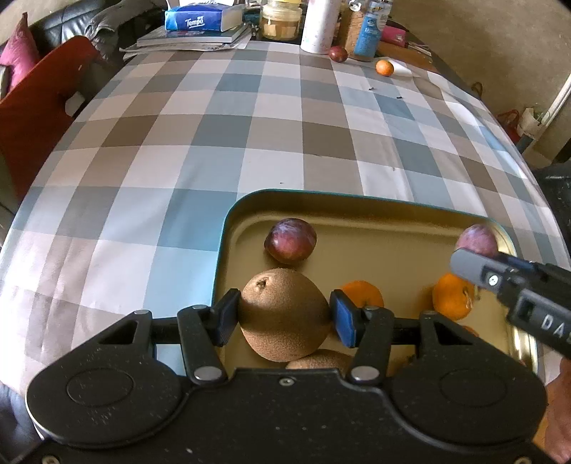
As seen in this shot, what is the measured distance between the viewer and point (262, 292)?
131 millimetres

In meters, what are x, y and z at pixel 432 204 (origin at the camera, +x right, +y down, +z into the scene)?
(0.174, -0.034, 0.285)

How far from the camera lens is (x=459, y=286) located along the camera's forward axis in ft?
0.627

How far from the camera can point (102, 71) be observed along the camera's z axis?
1.309 ft

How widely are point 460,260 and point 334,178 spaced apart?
0.163 m

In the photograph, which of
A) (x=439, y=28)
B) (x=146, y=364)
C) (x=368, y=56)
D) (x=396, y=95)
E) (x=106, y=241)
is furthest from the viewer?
(x=439, y=28)

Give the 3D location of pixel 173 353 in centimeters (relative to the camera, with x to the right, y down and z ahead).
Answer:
(-8.3, 8.7, 16.7)

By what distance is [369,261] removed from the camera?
231 millimetres

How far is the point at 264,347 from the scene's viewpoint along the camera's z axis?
13.0cm

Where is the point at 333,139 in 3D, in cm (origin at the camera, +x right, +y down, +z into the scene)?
(5.7, -11.7, 31.7)

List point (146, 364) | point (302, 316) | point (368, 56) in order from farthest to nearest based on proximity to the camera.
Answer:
point (368, 56) → point (302, 316) → point (146, 364)

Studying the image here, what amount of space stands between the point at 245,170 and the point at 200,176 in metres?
0.048

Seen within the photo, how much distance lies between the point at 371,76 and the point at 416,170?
27.1 cm

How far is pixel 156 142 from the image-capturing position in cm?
27.9

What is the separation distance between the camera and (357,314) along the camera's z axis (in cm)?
10.4

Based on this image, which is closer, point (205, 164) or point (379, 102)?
point (205, 164)

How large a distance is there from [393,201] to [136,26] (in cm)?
91.3

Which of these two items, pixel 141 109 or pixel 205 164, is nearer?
pixel 205 164

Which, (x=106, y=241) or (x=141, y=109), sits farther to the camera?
(x=141, y=109)

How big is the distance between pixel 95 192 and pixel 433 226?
0.366m

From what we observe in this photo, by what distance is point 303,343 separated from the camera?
129 millimetres

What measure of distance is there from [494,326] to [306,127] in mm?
327

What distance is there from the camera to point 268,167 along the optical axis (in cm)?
27.6
